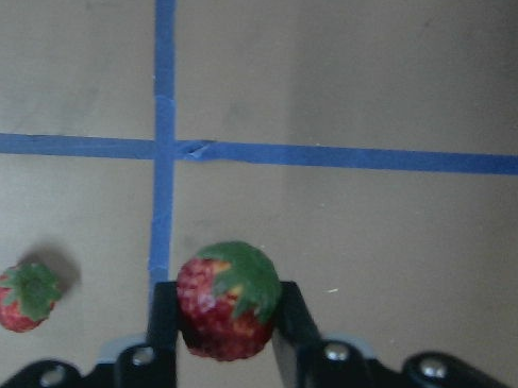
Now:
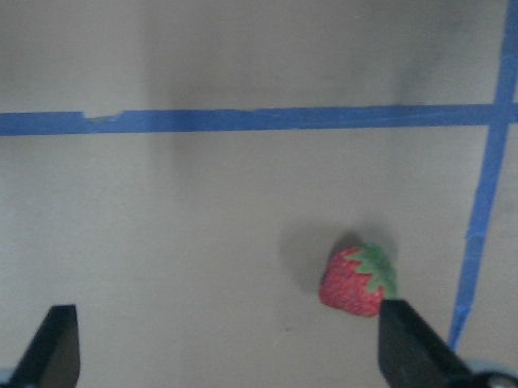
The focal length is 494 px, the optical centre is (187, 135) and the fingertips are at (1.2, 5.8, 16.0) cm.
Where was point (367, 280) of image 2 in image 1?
[4, 293]
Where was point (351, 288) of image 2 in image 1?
out of view
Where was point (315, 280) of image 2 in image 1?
out of view
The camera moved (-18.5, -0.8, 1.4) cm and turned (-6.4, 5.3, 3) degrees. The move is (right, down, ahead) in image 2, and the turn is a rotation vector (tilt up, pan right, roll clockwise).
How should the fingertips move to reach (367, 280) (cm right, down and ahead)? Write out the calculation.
Same point in image 1: (4, 293)
Lens distortion: small
Corrected for the turn = (4, 293) rotated by (6.4, -5.3, -3) degrees = (-36, 249)
Disparity in x = -36 - 367 = -403 px
Pixels from centre = -36 - 187 = -223 px
Depth = (focal length * move right - pixels from centre * move ahead) / disparity = (494 * (-18.5) - (-223) * 1.4) / (-403) = (-9139 - (-312.2)) / (-403) = -8826.8 / (-403) = 21.9 cm
Right of the camera = (x - centre x) * depth / focal length = (367 - 187) * 21.9 / 494 = 8.0 cm
Down from the camera = (y - centre y) * depth / focal length = (280 - 135) * 21.9 / 494 = 6.4 cm
Offset = (right, down, depth) - fingertips = (8.0, 6.4, 21.9) - (1.2, 5.8, 16.0) = (6.8, 0.6, 5.9) cm
Would the fingertips close on that exact spot? no
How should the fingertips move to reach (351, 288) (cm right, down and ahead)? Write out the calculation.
Same point in image 1: out of view, so can't triangulate
Estimated depth ~ 21.5 cm
Right of the camera = (x - centre x) * depth / focal length = (351 - 187) * 21.5 / 494 = 7.1 cm
Down from the camera = (y - centre y) * depth / focal length = (288 - 135) * 21.5 / 494 = 6.7 cm
Offset = (right, down, depth) - fingertips = (7.1, 6.7, 21.5) - (1.2, 5.8, 16.0) = (5.9, 0.9, 5.5) cm
Would the fingertips close on that exact spot? no
